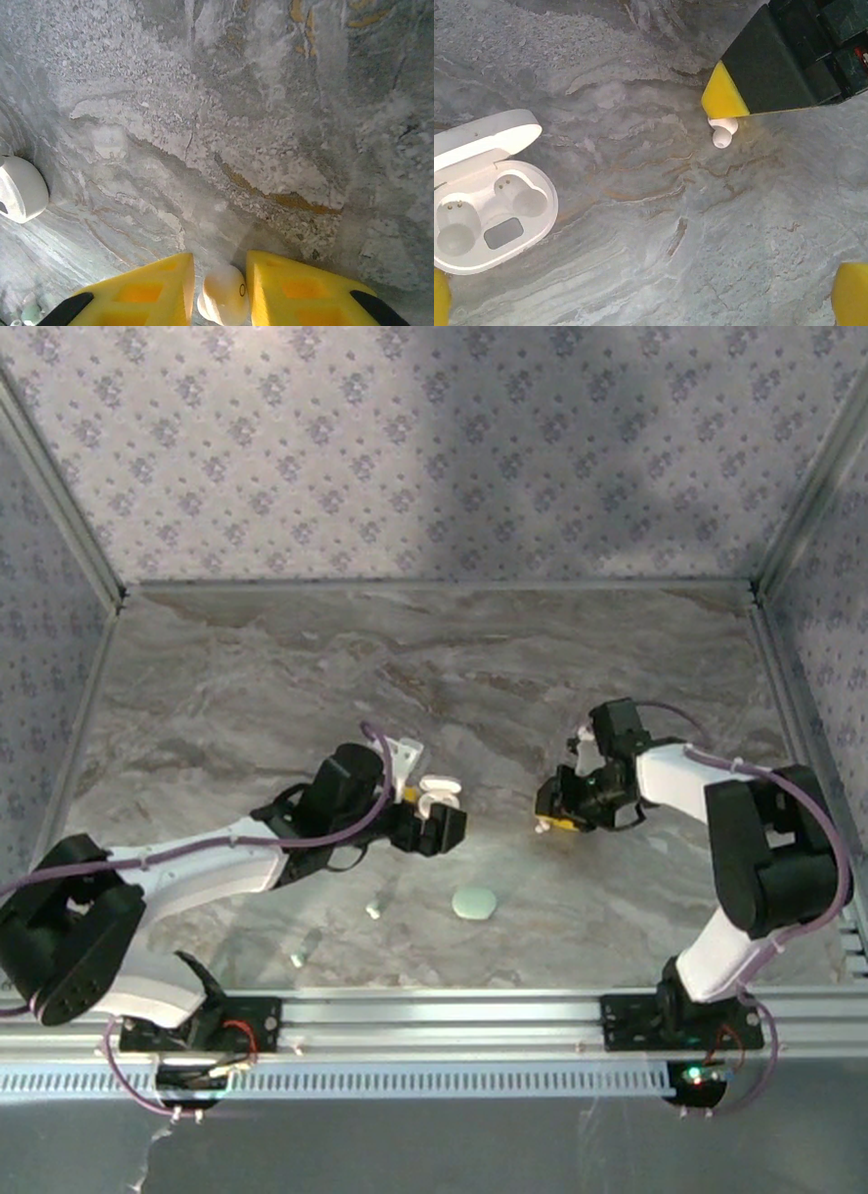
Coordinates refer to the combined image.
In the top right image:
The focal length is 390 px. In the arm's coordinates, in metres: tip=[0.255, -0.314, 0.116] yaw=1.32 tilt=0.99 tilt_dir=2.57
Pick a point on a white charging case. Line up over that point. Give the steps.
White charging case: at (481, 207)
Spot straight below the gripper: (546, 311)
Error right in the picture ≈ -0.036 m
Error up in the picture ≈ 0.039 m
Picture right, in the arm's axes = (cos(yaw), sin(yaw)) = (cos(1.32), sin(1.32)) = (0.248, 0.969)
Picture up, in the arm's axes = (-sin(yaw), cos(yaw)) = (-0.969, 0.248)
Move = error right · picture right + error up · picture up = -0.036 · (0.248, 0.969) + 0.039 · (-0.969, 0.248) = (-0.047, -0.025) m
Target = tip + move = (0.255, -0.314) + (-0.047, -0.025) = (0.208, -0.339) m
Length of the move = √((-0.047)² + (-0.025)²) = 0.053 m
Already lined up (within 0.02 m)? 0.053 ≥ 0.02, so no
